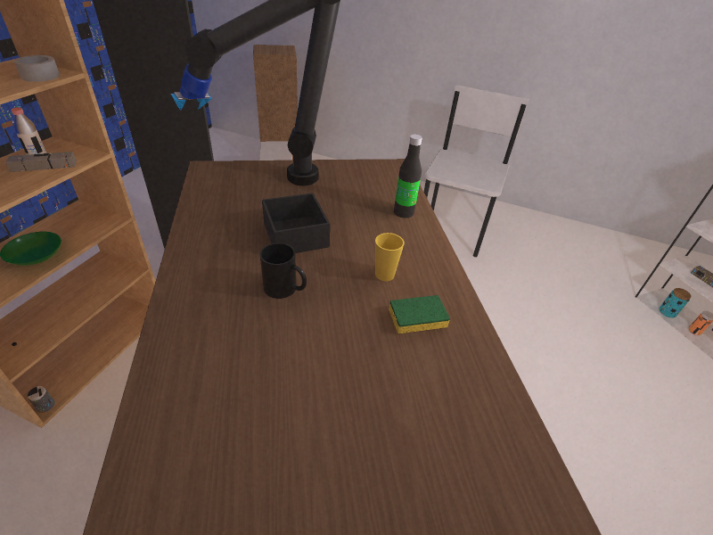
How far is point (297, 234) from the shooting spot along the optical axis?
103.7cm

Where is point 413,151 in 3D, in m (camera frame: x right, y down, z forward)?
(0.149, -0.302, 1.106)

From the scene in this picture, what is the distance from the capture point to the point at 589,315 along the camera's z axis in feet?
7.618

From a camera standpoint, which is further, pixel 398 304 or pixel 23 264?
pixel 23 264

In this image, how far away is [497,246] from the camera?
274.2cm

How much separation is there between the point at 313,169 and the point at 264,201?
0.283 m

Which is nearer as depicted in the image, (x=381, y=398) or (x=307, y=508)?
(x=307, y=508)

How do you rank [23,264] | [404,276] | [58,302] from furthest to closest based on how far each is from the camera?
1. [58,302]
2. [23,264]
3. [404,276]

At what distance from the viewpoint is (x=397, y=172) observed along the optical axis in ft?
4.686

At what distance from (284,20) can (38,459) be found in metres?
1.717

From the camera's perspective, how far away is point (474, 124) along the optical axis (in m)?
2.558

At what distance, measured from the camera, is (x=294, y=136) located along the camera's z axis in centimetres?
122.4

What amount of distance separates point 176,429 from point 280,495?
209mm

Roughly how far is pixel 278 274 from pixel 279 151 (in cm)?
199.1

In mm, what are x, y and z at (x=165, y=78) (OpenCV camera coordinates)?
(-818, -810, 1825)

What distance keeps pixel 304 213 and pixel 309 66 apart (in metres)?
0.382

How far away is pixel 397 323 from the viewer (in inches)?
35.06

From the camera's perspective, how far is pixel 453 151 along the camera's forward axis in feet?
8.874

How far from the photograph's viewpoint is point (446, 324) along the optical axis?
0.907m

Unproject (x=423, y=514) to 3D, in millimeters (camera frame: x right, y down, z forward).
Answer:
(100, 366, 632)

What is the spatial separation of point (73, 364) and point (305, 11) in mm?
1729

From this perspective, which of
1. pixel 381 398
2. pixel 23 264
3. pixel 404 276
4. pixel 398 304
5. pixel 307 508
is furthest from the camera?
pixel 23 264
